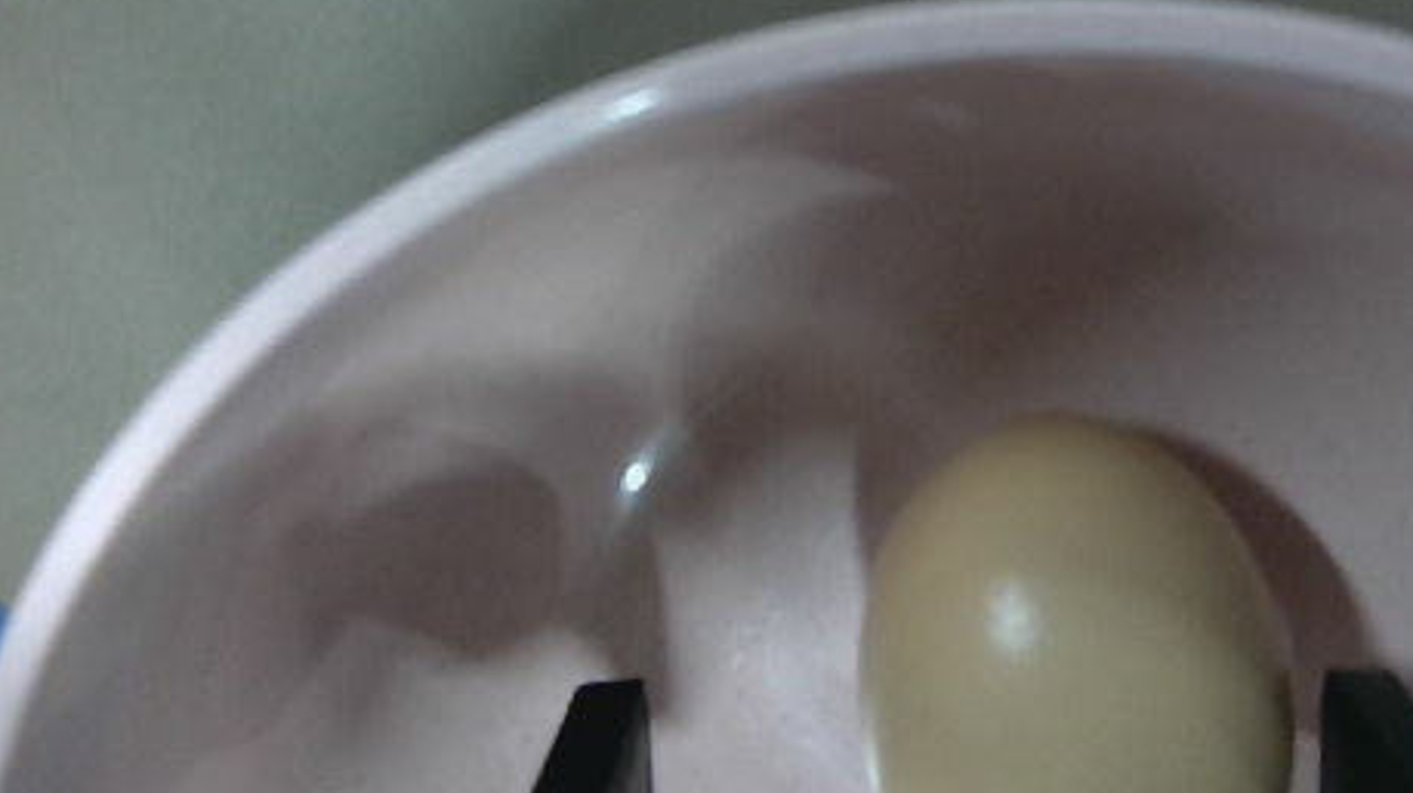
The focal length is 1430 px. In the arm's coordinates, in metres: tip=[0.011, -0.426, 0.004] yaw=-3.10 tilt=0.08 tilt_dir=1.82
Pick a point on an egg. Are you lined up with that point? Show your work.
Egg: pixel (1078, 695)
Going straight down, the gripper lands at: (980, 743)
Gap right in the picture: about 0.007 m
Gap up in the picture: about 0.020 m
Picture right, in the arm's axes = (cos(yaw), sin(yaw)) = (cos(-3.10), sin(-3.10)) = (-0.999, -0.042)
Picture up, in the arm's axes = (-sin(yaw), cos(yaw)) = (0.042, -0.999)
Move = gap right * picture right + gap up * picture up = 0.007 * (-0.999, -0.042) + 0.020 * (0.042, -0.999) = (-0.006, -0.020) m
New position = tip + move = (0.011, -0.426) + (-0.006, -0.020) = (0.005, -0.446) m
Length of the move = sqrt((-0.006)^2 + (-0.020)^2) = 0.021 m
Lined up (within 0.02 m)? 0.021 >= 0.02, so no
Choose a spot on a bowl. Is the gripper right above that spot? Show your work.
Bowl: pixel (596, 408)
Going straight down, the gripper lands at: (980, 743)
Gap right in the picture: about -0.040 m
Gap up in the picture: about 0.041 m
Picture right, in the arm's axes = (cos(yaw), sin(yaw)) = (cos(-3.10), sin(-3.10)) = (-0.999, -0.042)
Picture up, in the arm's axes = (-sin(yaw), cos(yaw)) = (0.042, -0.999)
Move = gap right * picture right + gap up * picture up = -0.040 * (-0.999, -0.042) + 0.041 * (0.042, -0.999) = (0.042, -0.039) m
New position = tip + move = (0.011, -0.426) + (0.042, -0.039) = (0.053, -0.465) m
Length of the move = sqrt(0.042^2 + (-0.039)^2) = 0.057 m
Lined up (within 0.02 m)? 0.057 >= 0.02, so no
